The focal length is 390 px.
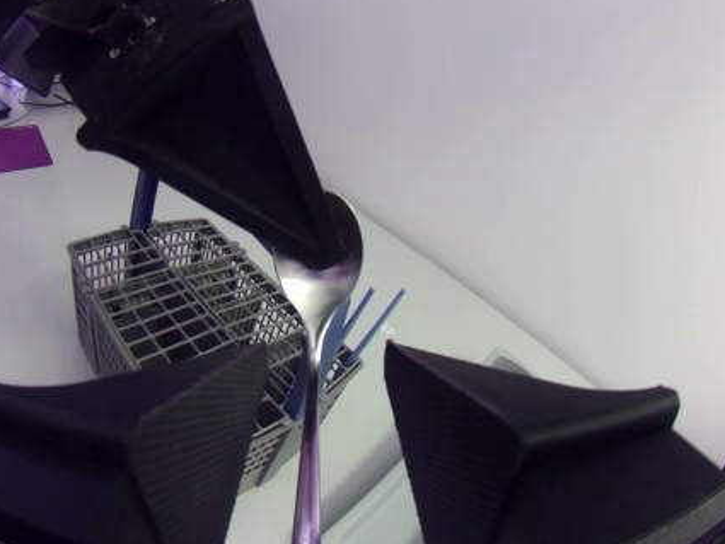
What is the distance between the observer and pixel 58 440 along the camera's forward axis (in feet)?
0.12

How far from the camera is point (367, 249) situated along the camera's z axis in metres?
0.71

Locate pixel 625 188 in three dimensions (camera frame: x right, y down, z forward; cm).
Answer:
(44.7, -13.2, 53.5)

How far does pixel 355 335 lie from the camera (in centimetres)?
49.9

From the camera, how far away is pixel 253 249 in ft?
1.86

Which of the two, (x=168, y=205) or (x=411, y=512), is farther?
(x=168, y=205)

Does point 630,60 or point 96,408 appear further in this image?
point 630,60

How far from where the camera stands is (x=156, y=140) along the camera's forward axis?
8.9 cm

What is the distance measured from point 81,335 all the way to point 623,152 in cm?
78.2

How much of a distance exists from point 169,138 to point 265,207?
0.110 feet

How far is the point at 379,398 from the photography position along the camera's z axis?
0.42 meters

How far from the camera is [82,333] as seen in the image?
285 millimetres

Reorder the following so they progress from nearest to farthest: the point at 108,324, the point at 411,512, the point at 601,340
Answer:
the point at 108,324
the point at 411,512
the point at 601,340

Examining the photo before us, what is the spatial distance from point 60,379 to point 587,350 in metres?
0.79

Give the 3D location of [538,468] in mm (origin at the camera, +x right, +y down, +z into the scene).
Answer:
(22, 24, 39)

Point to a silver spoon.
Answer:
[309,396]

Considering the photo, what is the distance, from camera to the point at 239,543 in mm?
235

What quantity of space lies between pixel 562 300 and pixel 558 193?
19.3cm
